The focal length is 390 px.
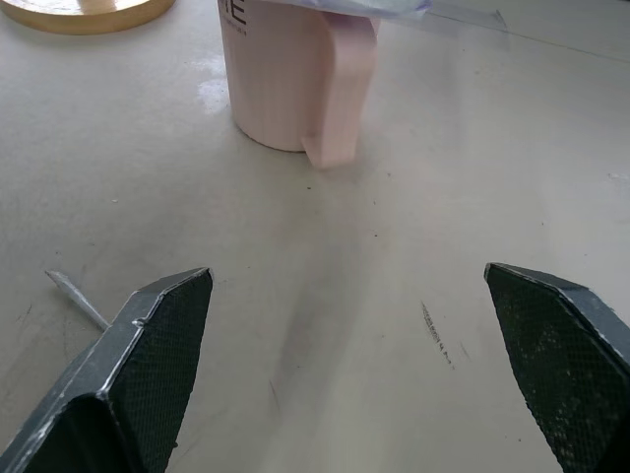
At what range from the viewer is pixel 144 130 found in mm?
204

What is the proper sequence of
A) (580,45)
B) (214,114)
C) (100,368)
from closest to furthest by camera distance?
(100,368)
(214,114)
(580,45)

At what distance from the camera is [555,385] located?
73mm

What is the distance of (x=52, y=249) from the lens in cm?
16.0

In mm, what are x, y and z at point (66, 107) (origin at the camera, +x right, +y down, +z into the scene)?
(-132, -70, 209)

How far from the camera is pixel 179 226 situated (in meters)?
0.17

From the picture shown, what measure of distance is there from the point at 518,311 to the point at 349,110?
0.366ft

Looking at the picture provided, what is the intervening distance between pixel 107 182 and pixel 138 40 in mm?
122

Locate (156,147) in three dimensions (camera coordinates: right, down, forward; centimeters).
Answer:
(-7.9, -4.6, 19.8)

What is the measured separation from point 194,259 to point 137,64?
14.8 centimetres

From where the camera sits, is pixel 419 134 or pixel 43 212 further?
pixel 419 134

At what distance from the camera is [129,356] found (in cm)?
6.2

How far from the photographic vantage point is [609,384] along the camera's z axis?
0.197 feet

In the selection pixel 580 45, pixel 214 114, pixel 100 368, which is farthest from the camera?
pixel 580 45

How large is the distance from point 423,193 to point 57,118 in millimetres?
195

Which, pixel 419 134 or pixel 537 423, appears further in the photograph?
pixel 419 134

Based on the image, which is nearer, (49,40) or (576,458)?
(576,458)

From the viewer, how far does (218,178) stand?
0.19 m

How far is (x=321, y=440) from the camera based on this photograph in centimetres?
12.5

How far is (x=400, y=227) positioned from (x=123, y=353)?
139 mm

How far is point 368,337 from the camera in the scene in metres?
0.15

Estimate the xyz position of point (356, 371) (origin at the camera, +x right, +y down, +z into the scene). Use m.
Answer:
(0.017, 0.048, 0.139)

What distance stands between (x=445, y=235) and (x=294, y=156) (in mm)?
85
